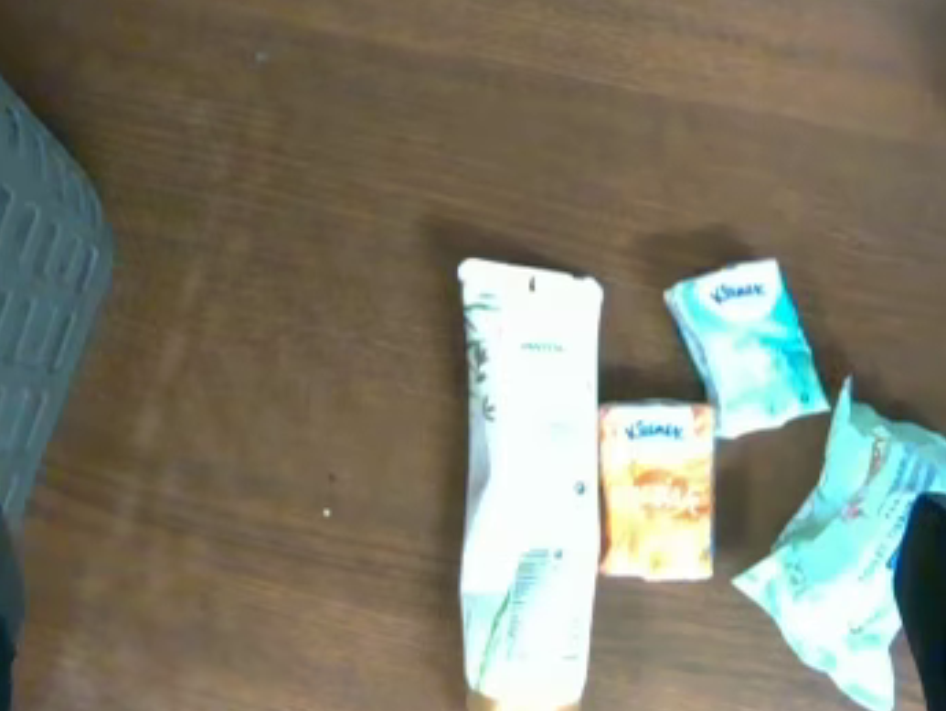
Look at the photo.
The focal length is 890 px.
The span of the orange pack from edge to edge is 5 cm.
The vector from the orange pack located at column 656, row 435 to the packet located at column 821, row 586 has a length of 9 cm.
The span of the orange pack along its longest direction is 8 cm.
